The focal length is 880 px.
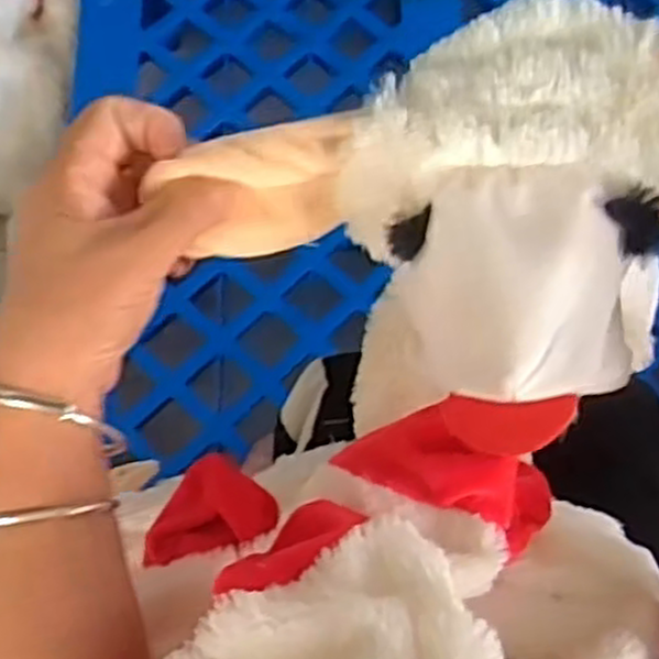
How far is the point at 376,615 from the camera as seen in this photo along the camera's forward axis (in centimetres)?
31.0

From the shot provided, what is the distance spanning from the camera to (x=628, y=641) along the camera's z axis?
374mm

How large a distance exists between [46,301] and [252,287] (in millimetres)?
803

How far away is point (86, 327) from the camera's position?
1.206 feet

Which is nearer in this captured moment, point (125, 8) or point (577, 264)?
point (577, 264)

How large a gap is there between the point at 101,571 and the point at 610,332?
0.817 ft

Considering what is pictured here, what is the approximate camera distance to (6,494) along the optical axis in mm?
366

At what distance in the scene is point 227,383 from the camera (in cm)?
111.2

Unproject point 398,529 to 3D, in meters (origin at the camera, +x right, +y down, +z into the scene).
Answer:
(0.028, 0.082, 0.350)

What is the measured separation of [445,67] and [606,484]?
1.289ft

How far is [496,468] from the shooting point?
40.0 centimetres

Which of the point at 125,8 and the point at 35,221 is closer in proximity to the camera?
the point at 35,221

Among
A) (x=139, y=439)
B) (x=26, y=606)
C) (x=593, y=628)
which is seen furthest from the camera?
(x=139, y=439)

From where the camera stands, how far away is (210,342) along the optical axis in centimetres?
113.6

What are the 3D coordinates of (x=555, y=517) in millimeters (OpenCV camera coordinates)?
(118, 98, 445)

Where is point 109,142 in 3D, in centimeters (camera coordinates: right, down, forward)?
(-8.9, -7.3, 39.0)

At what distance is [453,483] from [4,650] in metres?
0.205

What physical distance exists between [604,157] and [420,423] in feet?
0.454

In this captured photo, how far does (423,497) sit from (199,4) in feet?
3.895

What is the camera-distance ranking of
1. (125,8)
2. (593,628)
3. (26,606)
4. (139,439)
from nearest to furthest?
(26,606) < (593,628) < (139,439) < (125,8)

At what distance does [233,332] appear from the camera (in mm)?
1130

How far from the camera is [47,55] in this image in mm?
1419

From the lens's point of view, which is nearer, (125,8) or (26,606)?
(26,606)
